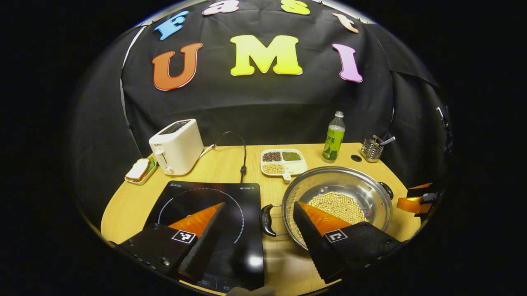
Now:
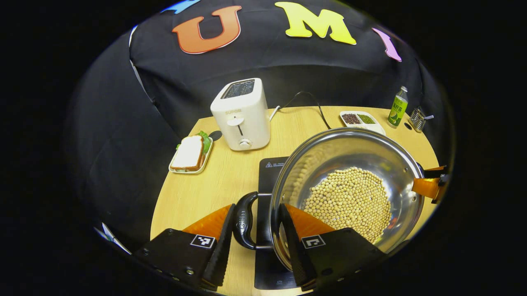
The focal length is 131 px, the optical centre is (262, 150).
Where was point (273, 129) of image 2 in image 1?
[200, 163]
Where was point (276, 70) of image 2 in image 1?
[218, 111]
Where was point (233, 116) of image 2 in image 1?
[159, 148]
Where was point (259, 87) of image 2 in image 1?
[185, 128]
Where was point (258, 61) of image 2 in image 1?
[205, 102]
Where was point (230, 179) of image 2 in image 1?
[155, 192]
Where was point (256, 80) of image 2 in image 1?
[190, 121]
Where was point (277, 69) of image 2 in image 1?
[219, 110]
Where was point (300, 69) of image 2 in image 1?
[238, 110]
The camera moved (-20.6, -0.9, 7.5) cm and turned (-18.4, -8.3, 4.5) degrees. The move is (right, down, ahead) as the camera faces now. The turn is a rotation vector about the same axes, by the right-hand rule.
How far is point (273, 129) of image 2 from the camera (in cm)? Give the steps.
Match in image 1: (200, 163)
Lens distortion: too large to triangulate
Estimated depth: about 40.7 cm
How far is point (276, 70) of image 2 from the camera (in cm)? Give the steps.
Match in image 1: (218, 111)
Lens distortion: too large to triangulate
Estimated depth: about 41.4 cm
